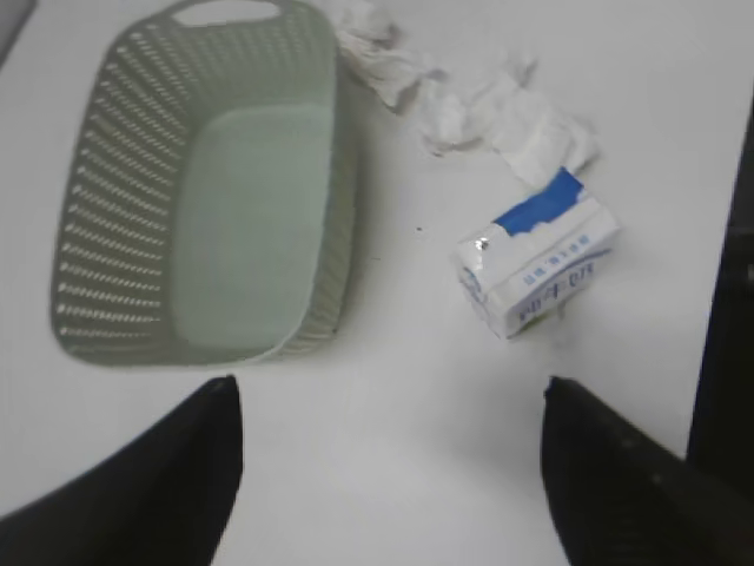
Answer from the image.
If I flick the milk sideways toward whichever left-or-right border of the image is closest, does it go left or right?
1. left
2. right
2
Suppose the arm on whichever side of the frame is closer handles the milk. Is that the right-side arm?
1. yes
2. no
1
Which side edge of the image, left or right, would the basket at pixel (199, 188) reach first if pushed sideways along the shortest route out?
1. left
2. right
1
